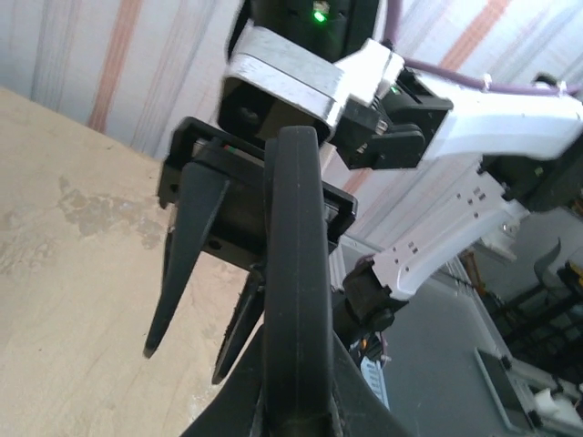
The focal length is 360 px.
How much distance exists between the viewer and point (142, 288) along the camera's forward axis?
465 mm

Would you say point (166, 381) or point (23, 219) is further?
point (23, 219)

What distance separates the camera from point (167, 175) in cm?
18.3

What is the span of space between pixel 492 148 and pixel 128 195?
0.509m

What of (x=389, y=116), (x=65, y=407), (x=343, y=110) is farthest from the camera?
(x=65, y=407)

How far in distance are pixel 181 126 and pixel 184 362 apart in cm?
34.0

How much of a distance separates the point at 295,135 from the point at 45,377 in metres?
0.388

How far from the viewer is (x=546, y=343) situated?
91.43 inches

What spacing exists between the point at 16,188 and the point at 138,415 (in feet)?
1.105

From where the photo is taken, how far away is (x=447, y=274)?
1002 millimetres

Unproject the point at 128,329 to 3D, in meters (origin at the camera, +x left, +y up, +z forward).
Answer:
(0.187, -0.133, 0.416)

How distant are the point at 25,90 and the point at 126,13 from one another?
254 mm

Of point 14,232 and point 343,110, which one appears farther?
point 14,232

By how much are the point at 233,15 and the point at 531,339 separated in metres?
2.712

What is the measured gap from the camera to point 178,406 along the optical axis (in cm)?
38.4

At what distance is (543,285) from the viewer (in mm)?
2348

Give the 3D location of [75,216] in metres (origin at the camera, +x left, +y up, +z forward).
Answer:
(0.294, 0.000, 0.487)

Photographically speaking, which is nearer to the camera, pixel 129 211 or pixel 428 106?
pixel 428 106

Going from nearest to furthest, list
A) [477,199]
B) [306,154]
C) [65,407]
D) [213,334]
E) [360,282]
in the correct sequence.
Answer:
[306,154] < [65,407] < [477,199] < [213,334] < [360,282]

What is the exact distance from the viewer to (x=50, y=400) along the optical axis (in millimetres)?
329

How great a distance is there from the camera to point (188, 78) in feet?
2.139

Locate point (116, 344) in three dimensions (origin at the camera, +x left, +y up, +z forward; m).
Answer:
(0.193, -0.144, 0.396)

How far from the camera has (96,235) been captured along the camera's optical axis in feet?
1.585
